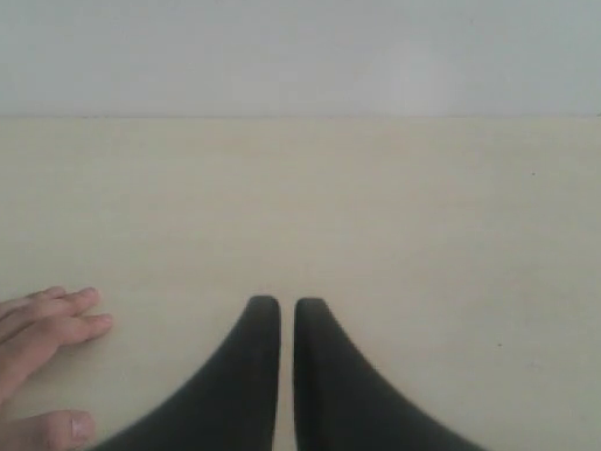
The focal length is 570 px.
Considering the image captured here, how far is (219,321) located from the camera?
1.268 ft

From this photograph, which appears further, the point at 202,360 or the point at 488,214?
the point at 488,214

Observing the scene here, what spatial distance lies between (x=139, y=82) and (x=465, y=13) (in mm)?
325

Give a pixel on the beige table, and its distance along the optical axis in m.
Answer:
(416, 221), 0.476 m

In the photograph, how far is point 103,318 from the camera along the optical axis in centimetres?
37.7

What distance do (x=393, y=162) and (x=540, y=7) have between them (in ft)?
0.669

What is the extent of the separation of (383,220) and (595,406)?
0.204 meters

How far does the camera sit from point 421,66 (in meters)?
0.577

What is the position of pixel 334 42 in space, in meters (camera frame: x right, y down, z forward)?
(0.033, -0.179, 0.558)

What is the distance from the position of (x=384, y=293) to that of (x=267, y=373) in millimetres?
329

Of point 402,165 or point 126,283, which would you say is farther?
point 402,165

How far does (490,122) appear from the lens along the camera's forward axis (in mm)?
627

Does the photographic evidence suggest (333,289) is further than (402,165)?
No

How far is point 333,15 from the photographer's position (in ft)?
1.781

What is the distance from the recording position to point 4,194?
49.9 cm

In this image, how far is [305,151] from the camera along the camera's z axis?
0.567m

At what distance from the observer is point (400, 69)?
0.578 metres

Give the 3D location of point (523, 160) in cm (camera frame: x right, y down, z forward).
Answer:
(21.6, -6.3, 56.1)
